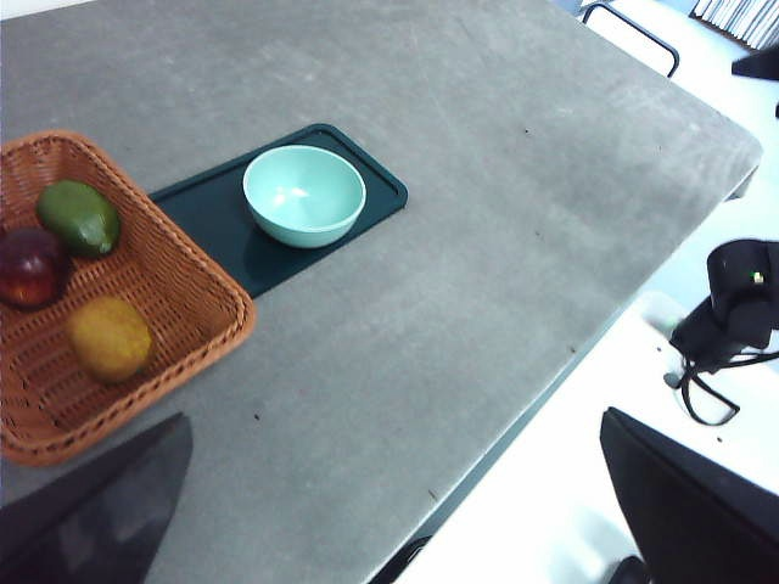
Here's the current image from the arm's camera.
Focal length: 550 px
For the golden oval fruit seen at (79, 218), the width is 4.9 cm.
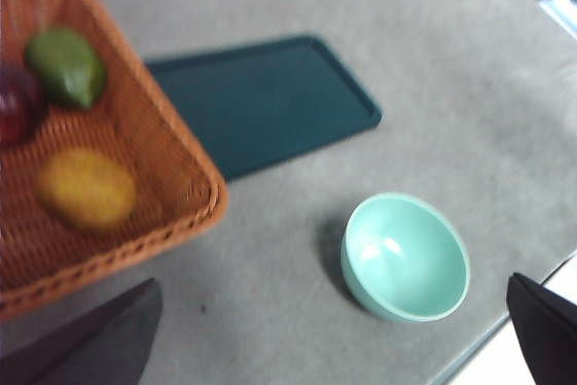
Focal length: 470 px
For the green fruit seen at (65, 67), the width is 5.0 cm.
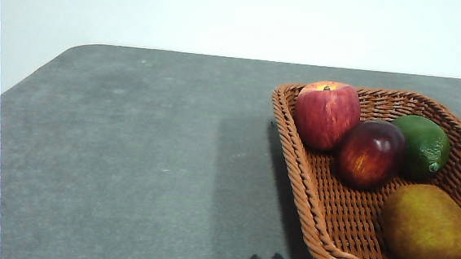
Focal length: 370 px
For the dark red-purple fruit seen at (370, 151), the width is 6.7 cm.
